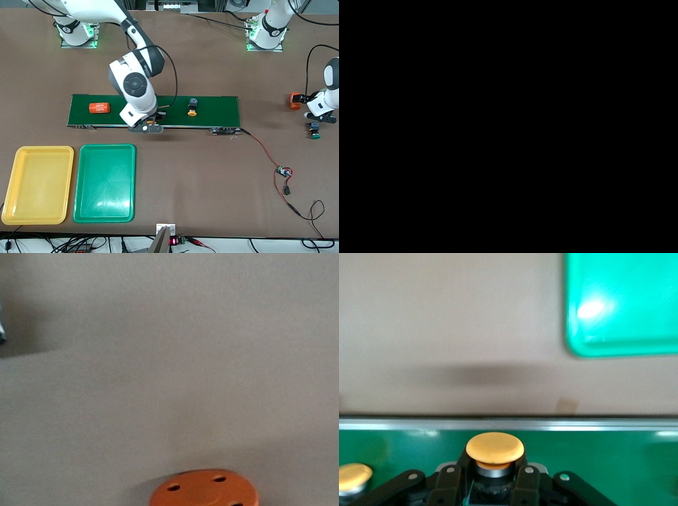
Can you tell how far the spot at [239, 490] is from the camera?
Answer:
18.0 cm
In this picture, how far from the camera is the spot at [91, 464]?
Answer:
19.9 cm
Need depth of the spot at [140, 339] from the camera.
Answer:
18.0 cm
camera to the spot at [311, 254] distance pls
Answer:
16.8 cm
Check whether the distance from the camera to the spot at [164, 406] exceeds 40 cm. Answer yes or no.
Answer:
No
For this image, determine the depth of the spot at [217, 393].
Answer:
18.7 cm
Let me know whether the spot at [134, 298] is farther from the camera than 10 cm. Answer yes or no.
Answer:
Yes
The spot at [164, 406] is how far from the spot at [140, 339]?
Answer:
3.0 cm
